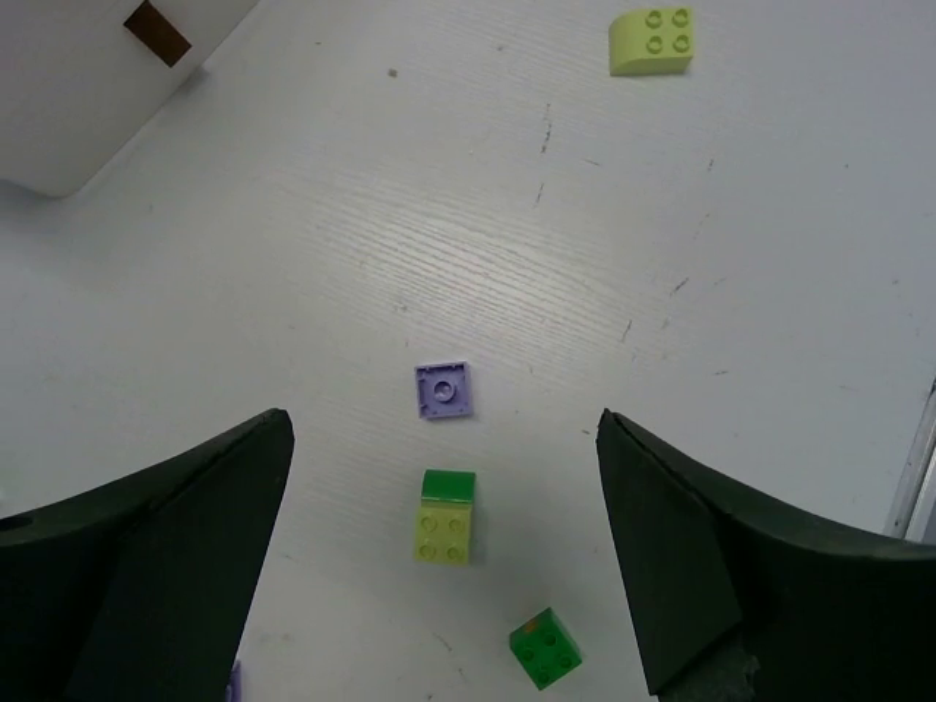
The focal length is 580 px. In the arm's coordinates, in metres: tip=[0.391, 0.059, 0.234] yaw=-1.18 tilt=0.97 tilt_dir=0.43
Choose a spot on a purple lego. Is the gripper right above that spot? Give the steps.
Purple lego: at (443, 394)
Going straight down, the gripper lands at: (480, 412)
Error right in the image ≈ -0.023 m
Error up in the image ≈ 0.010 m
Image right, in the arm's axes = (cos(yaw), sin(yaw)) = (cos(-1.18), sin(-1.18)) = (0.381, -0.925)
Image up, in the arm's axes = (-sin(yaw), cos(yaw)) = (0.925, 0.381)
Move = error right × image right + error up × image up = -0.023 × (0.381, -0.925) + 0.010 × (0.925, 0.381) = (0.000, 0.025) m
New position = tip + move = (0.391, 0.059) + (0.000, 0.025) = (0.391, 0.084) m
Distance to move = √(0.000² + 0.025²) = 0.025 m
Lined up (within 0.02 m)? 0.025 ≥ 0.02, so no
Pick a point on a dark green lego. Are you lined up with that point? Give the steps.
Dark green lego: at (443, 486)
Going straight down, the gripper lands at: (480, 412)
Error right in the image ≈ -0.023 m
Error up in the image ≈ -0.046 m
Image right, in the arm's axes = (cos(yaw), sin(yaw)) = (cos(-1.18), sin(-1.18)) = (0.381, -0.925)
Image up, in the arm's axes = (-sin(yaw), cos(yaw)) = (0.925, 0.381)
Move = error right × image right + error up × image up = -0.023 × (0.381, -0.925) + (-0.046) × (0.925, 0.381) = (-0.051, 0.004) m
New position = tip + move = (0.391, 0.059) + (-0.051, 0.004) = (0.340, 0.063) m
Distance to move = √((-0.051)² + 0.004²) = 0.051 m
Lined up (within 0.02 m)? 0.051 ≥ 0.02, so no
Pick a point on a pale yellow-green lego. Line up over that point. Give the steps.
Pale yellow-green lego: at (651, 43)
Going straight down, the gripper lands at: (480, 412)
Error right in the image ≈ 0.105 m
Error up in the image ≈ 0.227 m
Image right, in the arm's axes = (cos(yaw), sin(yaw)) = (cos(-1.18), sin(-1.18)) = (0.381, -0.925)
Image up, in the arm's axes = (-sin(yaw), cos(yaw)) = (0.925, 0.381)
Move = error right × image right + error up × image up = 0.105 × (0.381, -0.925) + 0.227 × (0.925, 0.381) = (0.250, -0.011) m
New position = tip + move = (0.391, 0.059) + (0.250, -0.011) = (0.641, 0.048) m
Distance to move = √(0.250² + (-0.011)²) = 0.250 m
Lined up to begin with (within 0.02 m)? 0.250 ≥ 0.02, so no
